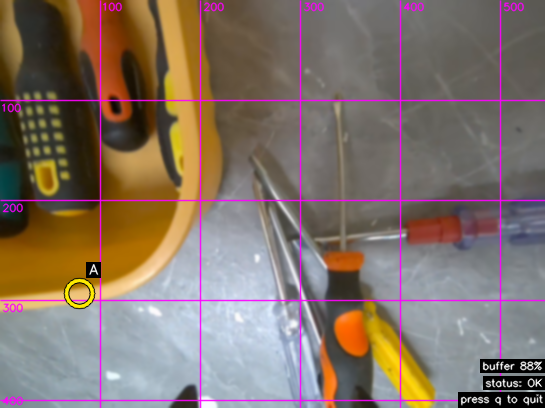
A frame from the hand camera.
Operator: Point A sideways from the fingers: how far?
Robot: Close to 6.9 cm to the left.
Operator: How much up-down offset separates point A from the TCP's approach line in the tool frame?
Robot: Jog 2.5 cm up.
